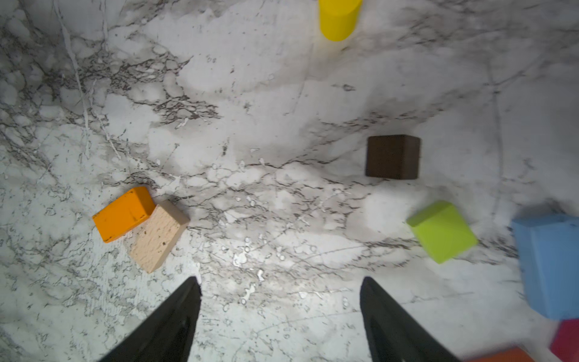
camera to the yellow cylinder near (338, 11) distance pls
Answer:
133 mm.
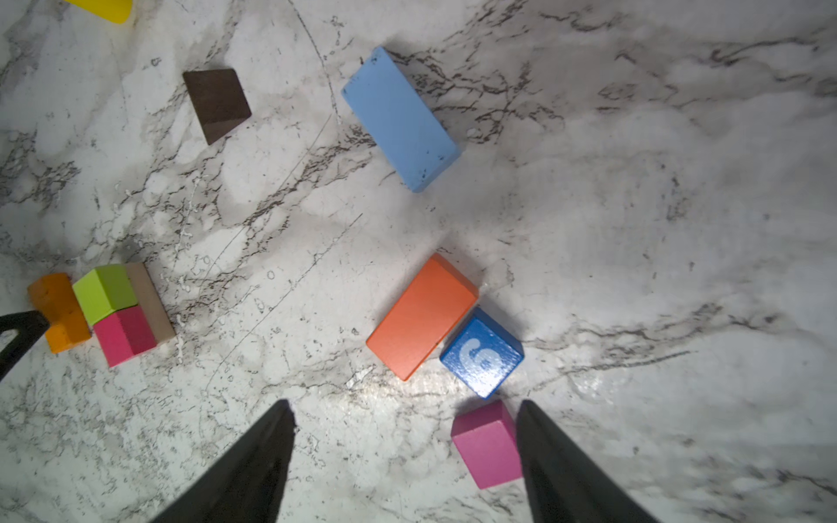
camera to the orange brick near (437, 300) distance pls
Answer:
145 mm.
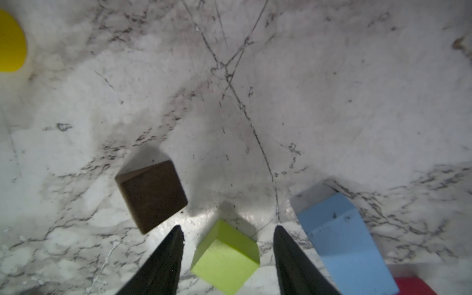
camera to the light-blue block near (331, 222) distance pls
Answer:
86 mm.
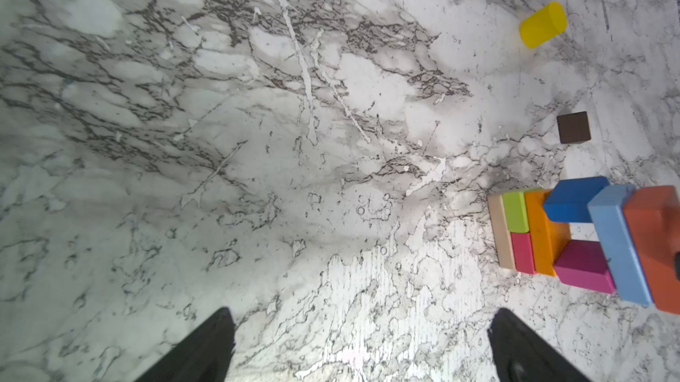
camera to the yellow cylinder near (546, 24) distance pls
Answer:
260 mm.
